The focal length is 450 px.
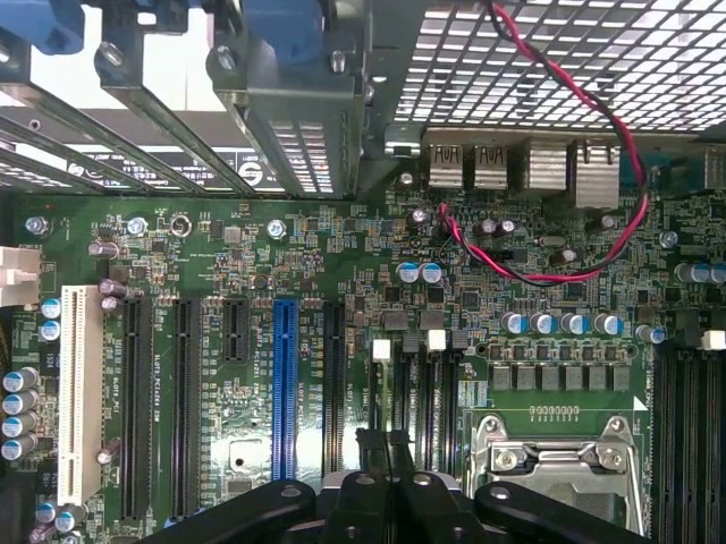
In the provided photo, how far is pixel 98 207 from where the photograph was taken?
0.615 ft

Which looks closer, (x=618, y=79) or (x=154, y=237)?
(x=618, y=79)

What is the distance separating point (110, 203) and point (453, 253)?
0.147 meters

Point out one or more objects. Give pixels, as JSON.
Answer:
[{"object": "red-black cable", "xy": [618, 126]}]

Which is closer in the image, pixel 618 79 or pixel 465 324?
pixel 618 79

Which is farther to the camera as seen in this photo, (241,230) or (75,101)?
(241,230)

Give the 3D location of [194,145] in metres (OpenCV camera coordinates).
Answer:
(-0.045, -0.035, 0.120)

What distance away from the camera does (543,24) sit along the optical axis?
0.093 metres

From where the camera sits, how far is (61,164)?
14.3 cm

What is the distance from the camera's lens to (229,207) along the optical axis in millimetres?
190

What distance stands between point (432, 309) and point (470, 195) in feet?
0.169

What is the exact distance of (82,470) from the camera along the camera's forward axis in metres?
0.174

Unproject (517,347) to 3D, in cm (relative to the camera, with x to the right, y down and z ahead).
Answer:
(6.7, 3.0, 19.2)

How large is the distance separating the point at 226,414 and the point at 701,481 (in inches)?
8.22

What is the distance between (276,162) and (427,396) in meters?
0.116

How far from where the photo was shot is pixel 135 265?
18.8cm

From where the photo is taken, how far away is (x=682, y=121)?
150 millimetres

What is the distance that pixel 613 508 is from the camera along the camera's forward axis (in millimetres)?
192
